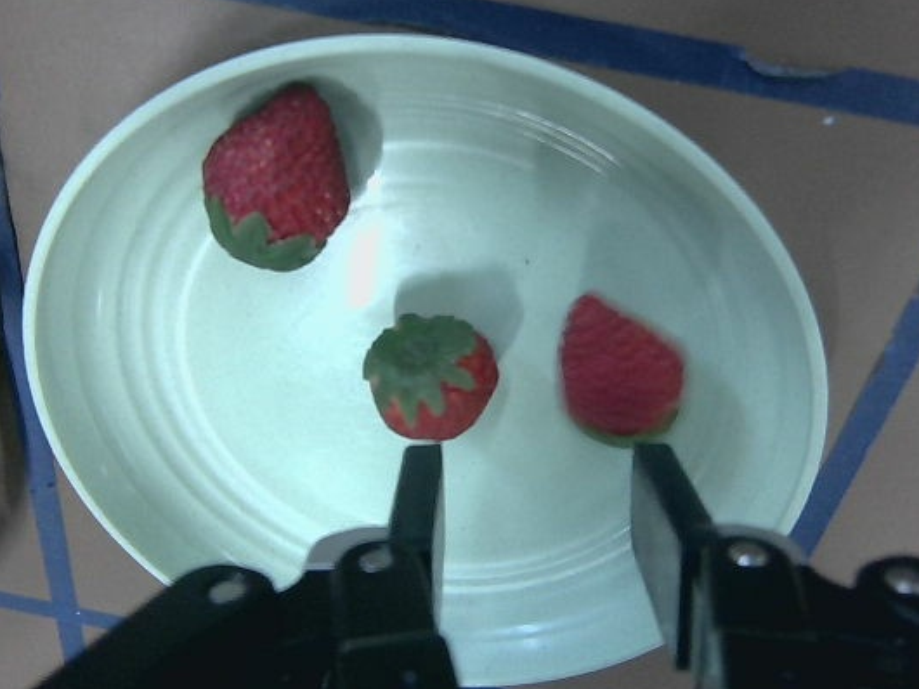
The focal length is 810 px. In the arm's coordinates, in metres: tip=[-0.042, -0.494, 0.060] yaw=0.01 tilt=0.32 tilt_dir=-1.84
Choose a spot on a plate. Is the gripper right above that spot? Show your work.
Plate: at (215, 429)
Where the gripper would land: (549, 341)
Offset right in the image ≈ -0.093 m
Offset up in the image ≈ -0.032 m
Image right, in the arm's axes = (cos(yaw), sin(yaw)) = (cos(0.01), sin(0.01)) = (1.000, 0.010)
Image up, in the arm's axes = (-sin(yaw), cos(yaw)) = (-0.010, 1.000)
Move = offset right × image right + offset up × image up = -0.093 × (1.000, 0.010) + (-0.032) × (-0.010, 1.000) = (-0.093, -0.033) m
New position = tip + move = (-0.042, -0.494) + (-0.093, -0.033) = (-0.135, -0.527) m
Length of the move = √((-0.093)² + (-0.033)²) = 0.099 m
Lined up (within 0.02 m)? 0.099 ≥ 0.02, so no
